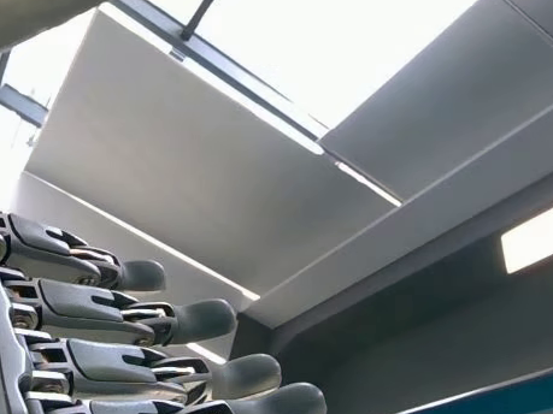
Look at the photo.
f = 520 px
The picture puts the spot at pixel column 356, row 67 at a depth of 3.05 metres.
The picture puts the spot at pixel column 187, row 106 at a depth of 3.07 metres.
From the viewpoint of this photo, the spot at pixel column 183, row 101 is 3.05 metres away.
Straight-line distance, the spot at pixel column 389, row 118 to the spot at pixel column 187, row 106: 1.18 metres.
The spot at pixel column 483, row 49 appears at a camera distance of 2.79 metres.
